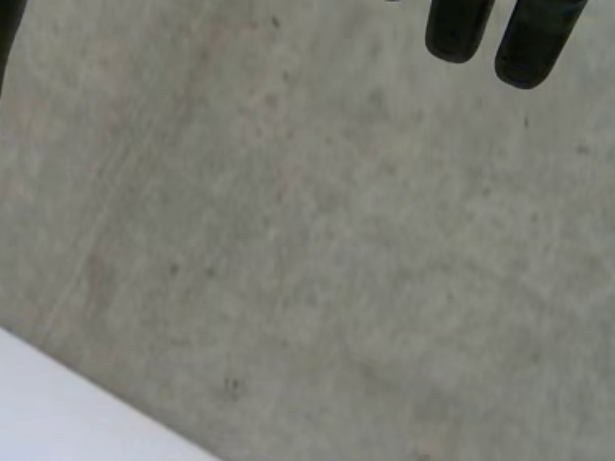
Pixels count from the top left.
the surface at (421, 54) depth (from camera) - 62.5 cm.
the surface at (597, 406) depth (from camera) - 62.4 cm.
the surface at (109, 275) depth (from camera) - 66.9 cm.
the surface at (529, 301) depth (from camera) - 62.5 cm.
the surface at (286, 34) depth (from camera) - 63.7 cm.
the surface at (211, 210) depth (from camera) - 65.4 cm.
